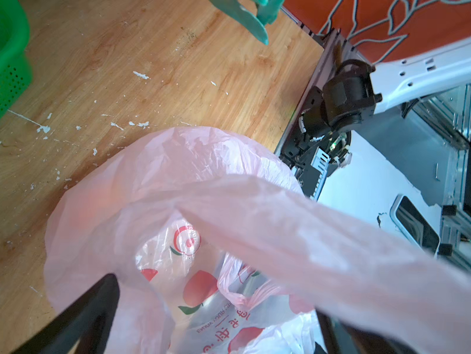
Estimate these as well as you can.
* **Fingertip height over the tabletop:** 25.2 centimetres
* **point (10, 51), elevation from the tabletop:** 9.6 centimetres
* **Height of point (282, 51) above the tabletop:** 0.0 centimetres
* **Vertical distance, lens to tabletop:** 35.0 centimetres
